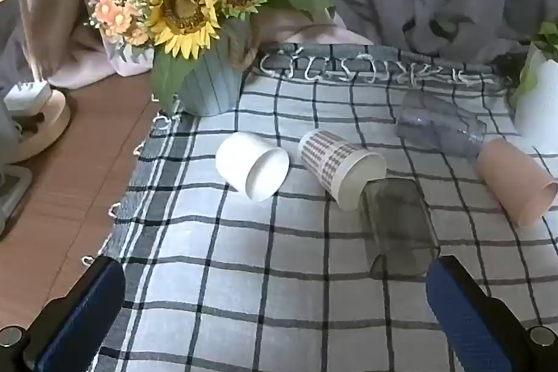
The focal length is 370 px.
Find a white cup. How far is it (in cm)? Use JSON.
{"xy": [251, 162], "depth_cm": 38.1}
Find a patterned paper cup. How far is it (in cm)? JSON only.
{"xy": [340, 165], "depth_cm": 37.4}
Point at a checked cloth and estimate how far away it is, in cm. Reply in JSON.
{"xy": [254, 360], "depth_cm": 28.0}
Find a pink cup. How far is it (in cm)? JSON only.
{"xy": [513, 176], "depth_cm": 36.3}
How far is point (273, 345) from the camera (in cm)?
29.1
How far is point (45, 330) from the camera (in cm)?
6.6
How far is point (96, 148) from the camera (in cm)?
49.8
